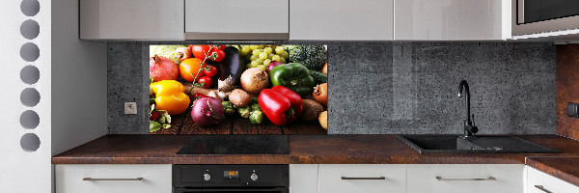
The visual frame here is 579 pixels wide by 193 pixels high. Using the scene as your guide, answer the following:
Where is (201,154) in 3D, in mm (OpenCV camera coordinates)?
(-360, 238, 1989)

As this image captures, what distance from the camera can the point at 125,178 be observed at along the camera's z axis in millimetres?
2002

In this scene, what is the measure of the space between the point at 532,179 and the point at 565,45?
956 mm

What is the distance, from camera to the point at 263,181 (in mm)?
1979

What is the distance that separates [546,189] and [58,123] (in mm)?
1950

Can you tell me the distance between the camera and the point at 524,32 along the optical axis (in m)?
2.12

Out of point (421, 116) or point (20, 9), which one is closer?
point (20, 9)

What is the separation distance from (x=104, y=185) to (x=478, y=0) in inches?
72.4

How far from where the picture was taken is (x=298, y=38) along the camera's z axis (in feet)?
7.37

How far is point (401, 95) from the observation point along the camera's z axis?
2639 mm

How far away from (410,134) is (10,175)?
6.30ft

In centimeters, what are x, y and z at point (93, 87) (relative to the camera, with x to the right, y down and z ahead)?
(-98, -5, 244)

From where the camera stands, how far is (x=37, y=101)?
2.04m

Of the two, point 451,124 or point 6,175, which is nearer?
point 6,175

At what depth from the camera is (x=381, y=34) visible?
2246 millimetres

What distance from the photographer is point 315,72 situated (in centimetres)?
264

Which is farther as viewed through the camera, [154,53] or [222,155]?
[154,53]

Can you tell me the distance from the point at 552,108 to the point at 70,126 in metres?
2.44

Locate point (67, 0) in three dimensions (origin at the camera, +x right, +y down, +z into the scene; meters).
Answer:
(-0.96, -0.42, 2.11)

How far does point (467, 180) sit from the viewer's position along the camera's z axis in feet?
6.54

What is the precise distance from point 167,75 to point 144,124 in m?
0.29
